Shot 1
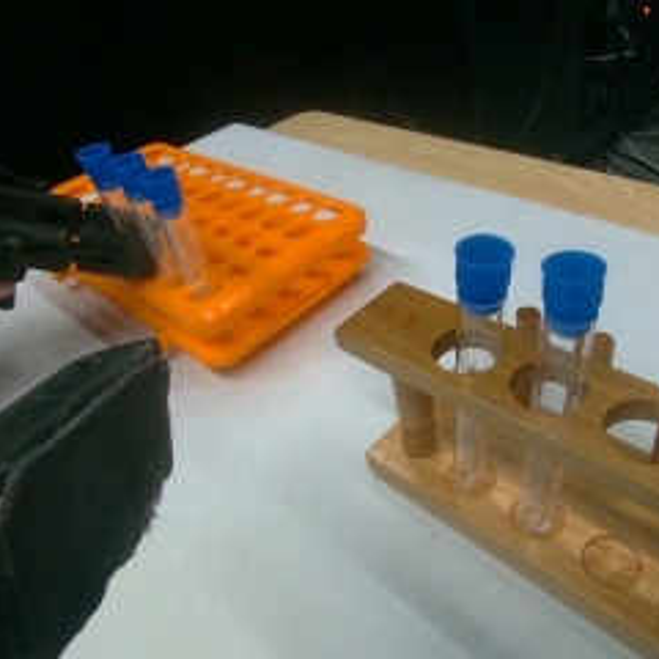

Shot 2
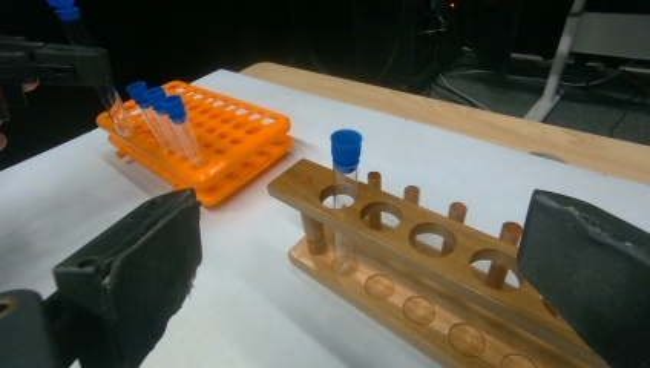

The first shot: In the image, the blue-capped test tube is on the right.
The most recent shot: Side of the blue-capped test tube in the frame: left.
